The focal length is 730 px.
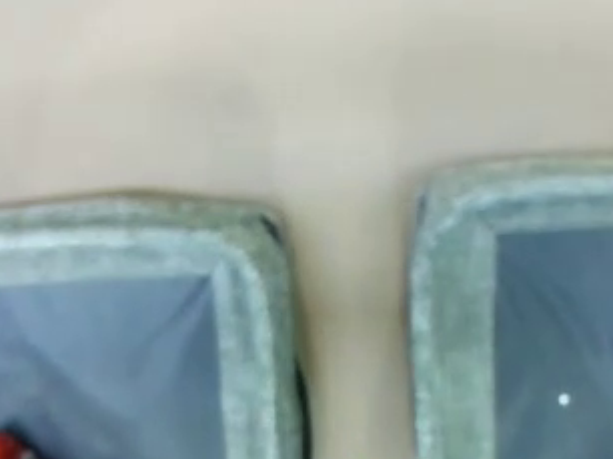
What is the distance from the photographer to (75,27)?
1.143 ft

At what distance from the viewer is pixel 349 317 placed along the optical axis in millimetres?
356

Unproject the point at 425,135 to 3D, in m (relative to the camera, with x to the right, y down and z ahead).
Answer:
(0.055, -0.045, 0.341)

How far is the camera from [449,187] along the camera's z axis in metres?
0.314

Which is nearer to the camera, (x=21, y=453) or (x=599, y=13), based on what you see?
(x=599, y=13)

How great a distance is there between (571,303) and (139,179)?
22.1 cm

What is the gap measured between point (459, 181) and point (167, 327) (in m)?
0.160

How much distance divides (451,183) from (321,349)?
0.351 ft

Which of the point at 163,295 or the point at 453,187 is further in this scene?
the point at 163,295

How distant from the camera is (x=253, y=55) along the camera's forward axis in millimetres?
343

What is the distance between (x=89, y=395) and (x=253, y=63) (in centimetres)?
19.0

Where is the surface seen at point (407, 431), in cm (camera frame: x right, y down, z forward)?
(5.1, 10.3, 36.1)

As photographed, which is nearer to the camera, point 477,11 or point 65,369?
point 477,11

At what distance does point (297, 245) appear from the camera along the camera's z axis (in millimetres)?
353

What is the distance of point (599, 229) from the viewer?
1.093 feet

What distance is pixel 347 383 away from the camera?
36.0 cm

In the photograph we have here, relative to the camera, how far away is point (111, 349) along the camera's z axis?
14.40 inches

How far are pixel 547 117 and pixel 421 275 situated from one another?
0.405ft

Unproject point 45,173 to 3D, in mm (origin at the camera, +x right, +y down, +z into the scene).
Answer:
(-134, -31, 360)

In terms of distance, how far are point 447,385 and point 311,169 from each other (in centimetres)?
12.4

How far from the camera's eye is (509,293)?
1.122 ft
